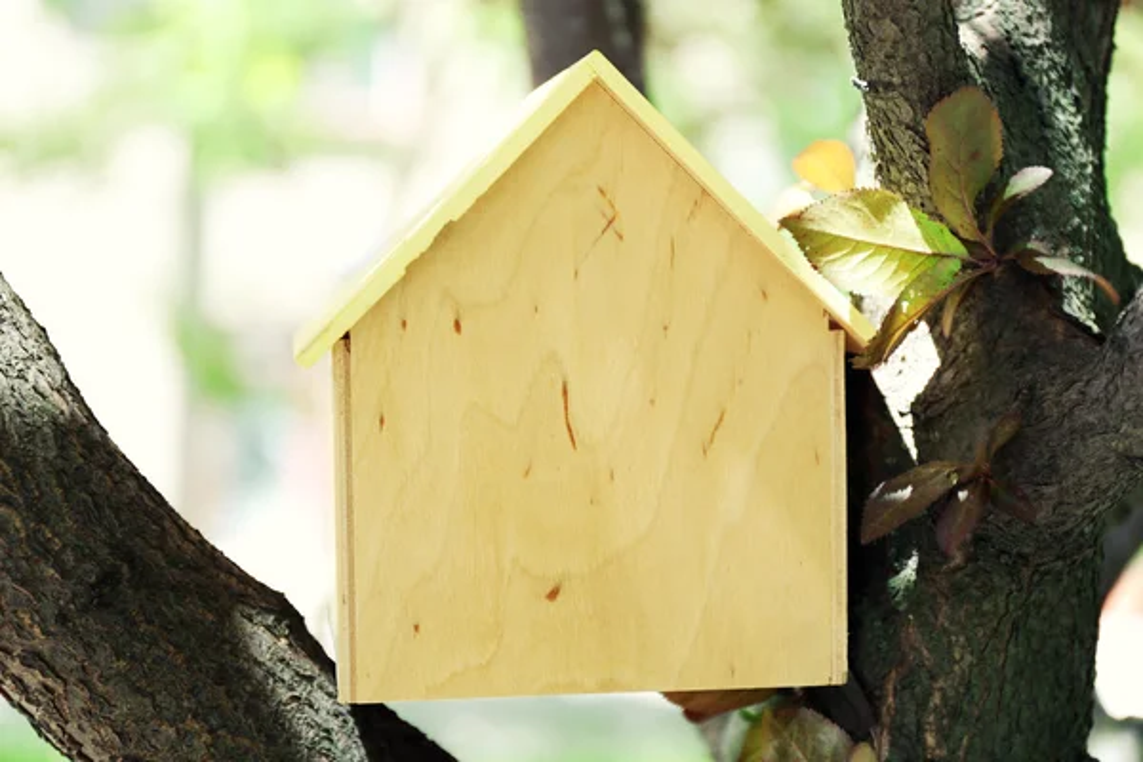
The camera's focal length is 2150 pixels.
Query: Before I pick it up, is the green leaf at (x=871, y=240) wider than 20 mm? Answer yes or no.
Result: yes
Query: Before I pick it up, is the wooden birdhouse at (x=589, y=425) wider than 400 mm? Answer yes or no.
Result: no
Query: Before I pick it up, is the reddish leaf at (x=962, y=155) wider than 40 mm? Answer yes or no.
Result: no
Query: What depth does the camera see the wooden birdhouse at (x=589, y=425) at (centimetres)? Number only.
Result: 70.7
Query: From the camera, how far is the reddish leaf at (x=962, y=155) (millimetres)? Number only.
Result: 708
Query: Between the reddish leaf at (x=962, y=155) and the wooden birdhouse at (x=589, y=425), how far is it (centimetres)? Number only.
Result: 15.2
